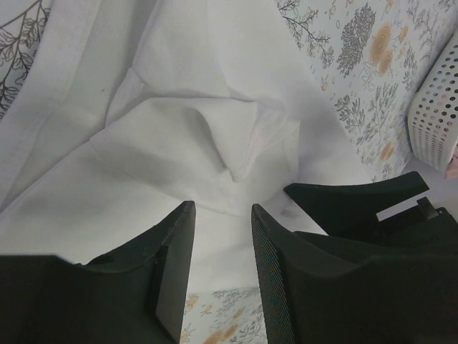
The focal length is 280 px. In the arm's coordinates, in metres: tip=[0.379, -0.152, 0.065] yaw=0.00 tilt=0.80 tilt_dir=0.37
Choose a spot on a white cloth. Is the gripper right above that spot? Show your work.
White cloth: pixel (215, 92)
Going straight down, the gripper lands at: (170, 172)
Error right in the picture ≈ 0.038 m
Error up in the picture ≈ 0.042 m
Picture right, in the arm's axes = (cos(yaw), sin(yaw)) = (cos(0.00), sin(0.00)) = (1.000, 0.000)
Picture up, in the arm's axes = (-sin(yaw), cos(yaw)) = (0.000, 1.000)
Move = error right * picture right + error up * picture up = 0.038 * (1.000, 0.000) + 0.042 * (0.000, 1.000) = (0.038, 0.042) m
New position = tip + move = (0.379, -0.152) + (0.038, 0.042) = (0.417, -0.110) m
Length of the move = sqrt(0.038^2 + 0.042^2) = 0.057 m
Lined up (within 0.02 m)? 0.057 >= 0.02, so no
